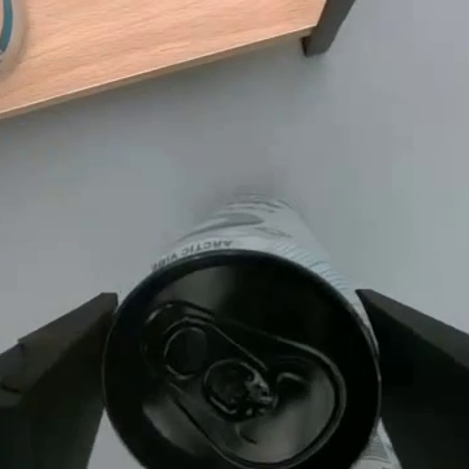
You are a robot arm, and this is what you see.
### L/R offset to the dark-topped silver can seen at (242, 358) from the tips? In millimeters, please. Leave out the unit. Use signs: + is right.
1

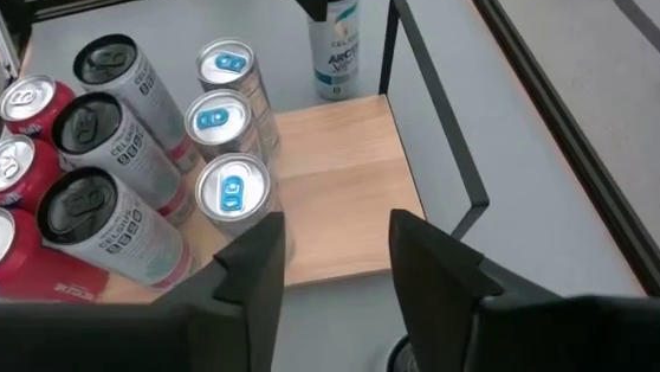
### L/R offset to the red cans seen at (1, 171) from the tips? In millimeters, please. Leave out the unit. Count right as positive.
-246

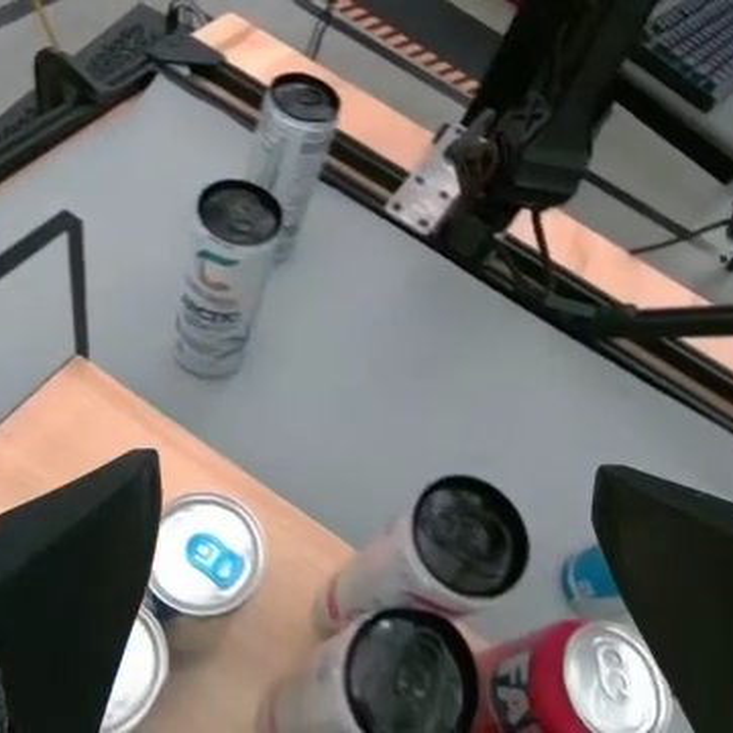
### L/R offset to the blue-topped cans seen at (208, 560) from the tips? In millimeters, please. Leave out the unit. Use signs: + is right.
-53

